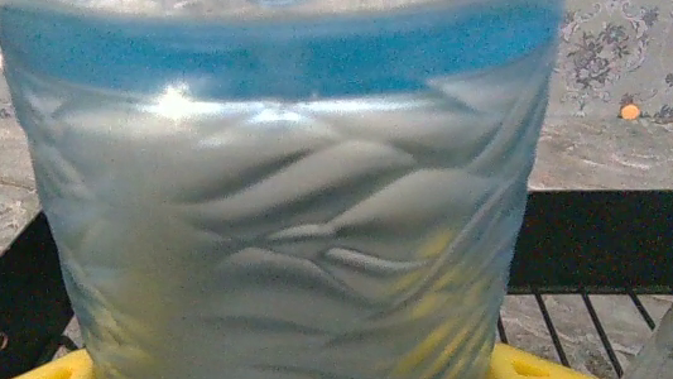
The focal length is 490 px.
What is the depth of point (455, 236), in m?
0.061
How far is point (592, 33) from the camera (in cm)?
36.0
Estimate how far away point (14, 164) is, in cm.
35.8
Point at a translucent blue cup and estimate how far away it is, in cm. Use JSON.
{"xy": [280, 119], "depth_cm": 5.2}
